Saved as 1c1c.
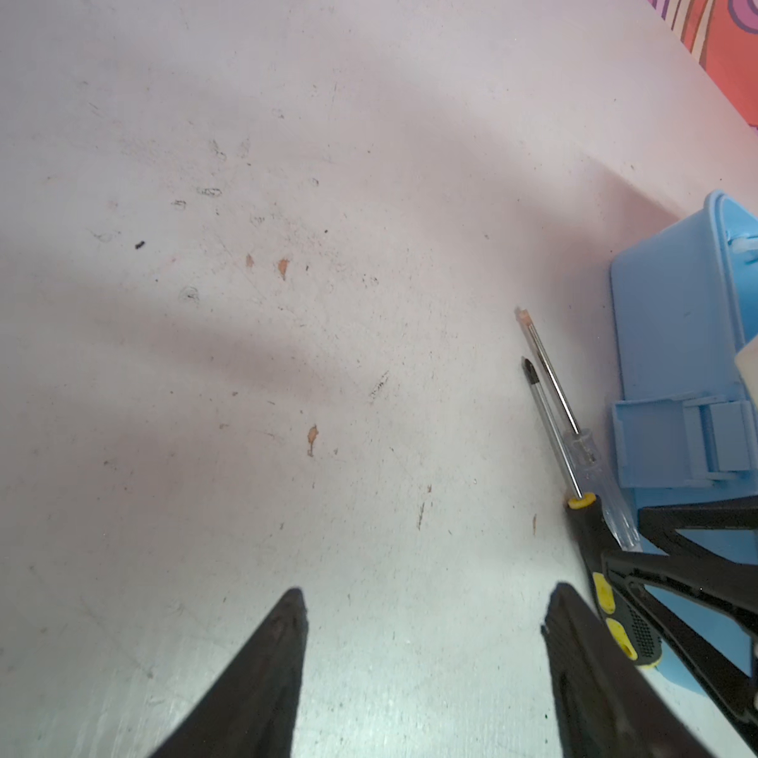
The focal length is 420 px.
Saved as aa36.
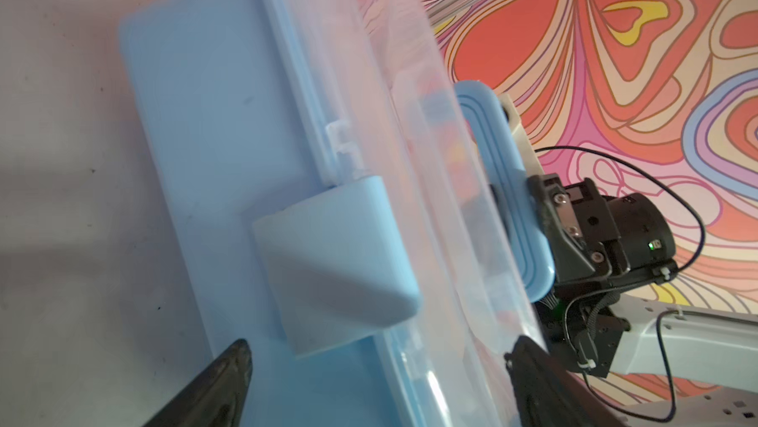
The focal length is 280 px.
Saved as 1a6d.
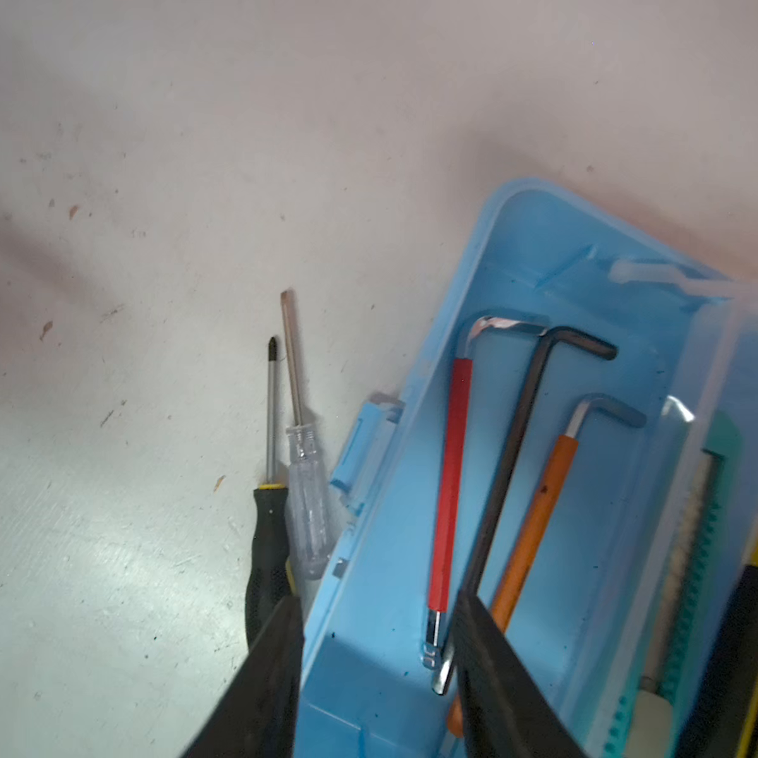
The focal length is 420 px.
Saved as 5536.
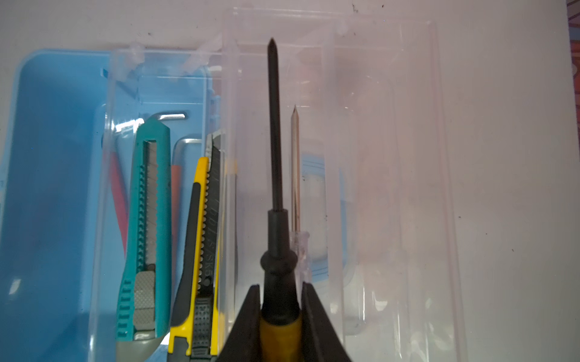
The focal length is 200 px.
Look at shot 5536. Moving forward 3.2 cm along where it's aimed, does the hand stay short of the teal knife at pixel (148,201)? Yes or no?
yes

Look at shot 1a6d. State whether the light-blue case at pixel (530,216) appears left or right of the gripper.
Relative to the gripper, the light-blue case at pixel (530,216) is on the right.

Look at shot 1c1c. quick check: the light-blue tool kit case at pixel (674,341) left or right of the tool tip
The side of the gripper that the light-blue tool kit case at pixel (674,341) is on is the right.

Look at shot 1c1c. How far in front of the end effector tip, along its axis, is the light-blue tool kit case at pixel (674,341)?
The axial distance from the jaws to the light-blue tool kit case at pixel (674,341) is 16.0 cm.

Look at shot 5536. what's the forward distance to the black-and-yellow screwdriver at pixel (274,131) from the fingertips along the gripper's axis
Looking down the gripper's axis, the fingertips are behind the black-and-yellow screwdriver at pixel (274,131) by 2.7 cm.

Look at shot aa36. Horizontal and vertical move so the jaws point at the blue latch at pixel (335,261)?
The alignment correction needed for the blue latch at pixel (335,261) in the gripper frame is 1.3 cm to the left and 2.8 cm up.

